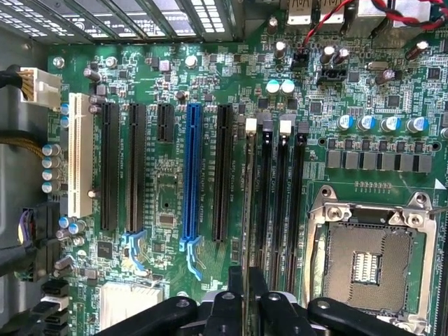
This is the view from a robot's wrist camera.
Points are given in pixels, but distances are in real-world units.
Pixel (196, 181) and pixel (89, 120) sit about 0.089 meters from each other.
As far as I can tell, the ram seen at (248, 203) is 0.186 meters from the camera.
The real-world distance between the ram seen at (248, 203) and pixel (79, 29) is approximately 0.159 meters.
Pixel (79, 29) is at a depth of 0.176 meters.
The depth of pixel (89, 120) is 0.194 meters.
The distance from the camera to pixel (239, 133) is 0.185 meters.
